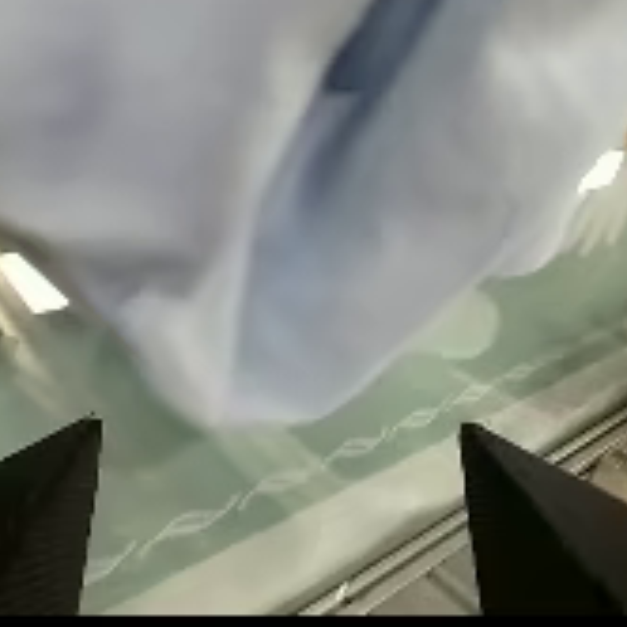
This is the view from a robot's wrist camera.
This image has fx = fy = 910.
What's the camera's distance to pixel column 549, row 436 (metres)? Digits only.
0.455
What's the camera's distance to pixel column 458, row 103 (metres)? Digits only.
0.239
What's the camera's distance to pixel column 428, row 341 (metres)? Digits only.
0.298
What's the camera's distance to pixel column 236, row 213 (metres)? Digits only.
0.197
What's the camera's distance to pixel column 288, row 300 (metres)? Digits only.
0.229
